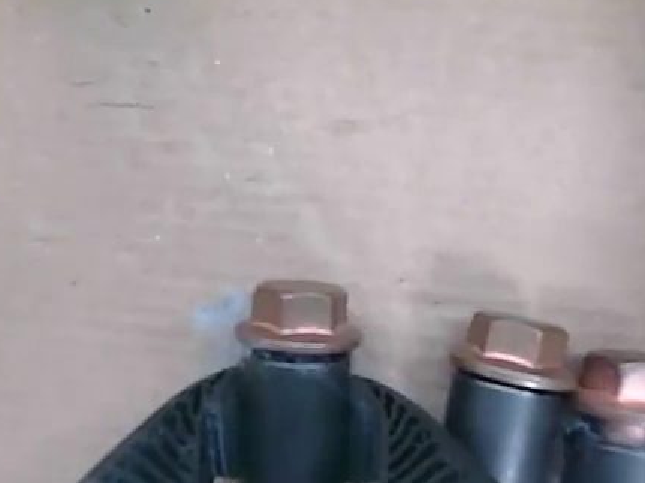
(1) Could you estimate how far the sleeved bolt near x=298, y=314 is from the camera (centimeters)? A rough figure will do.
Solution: 11 centimeters or so.
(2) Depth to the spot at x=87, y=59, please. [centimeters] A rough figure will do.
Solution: Maybe 15 centimeters.
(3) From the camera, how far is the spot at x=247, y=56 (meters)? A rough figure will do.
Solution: The depth is 0.14 meters.
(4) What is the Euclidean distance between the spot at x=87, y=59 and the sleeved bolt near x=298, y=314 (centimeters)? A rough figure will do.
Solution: I get 8 centimeters.
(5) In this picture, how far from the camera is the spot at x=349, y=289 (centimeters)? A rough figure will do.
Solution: 13 centimeters.
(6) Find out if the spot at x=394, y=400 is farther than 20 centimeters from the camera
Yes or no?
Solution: No
